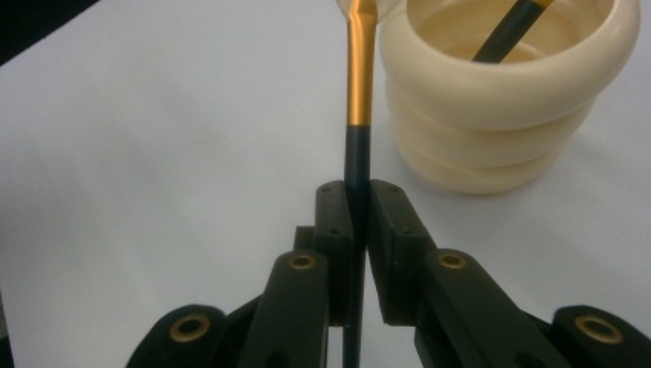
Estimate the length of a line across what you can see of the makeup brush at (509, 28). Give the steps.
Real size ≈ 1.3 cm
Opposite edges: (500, 20), (520, 37)
Size in the image = √((520 - 500)² + (37 - 20)²) = 26 px
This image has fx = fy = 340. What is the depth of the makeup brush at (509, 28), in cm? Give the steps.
Depth = focal length · real size / size in the image = 340 · 1.3 / 26 = 17.0 cm
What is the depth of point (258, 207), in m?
0.241
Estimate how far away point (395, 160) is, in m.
0.232
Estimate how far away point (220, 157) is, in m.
0.269
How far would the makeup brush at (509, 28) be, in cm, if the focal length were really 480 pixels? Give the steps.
Depth = focal length · real size / size in the image = 480 · 1.3 / 26 = 24.0 cm
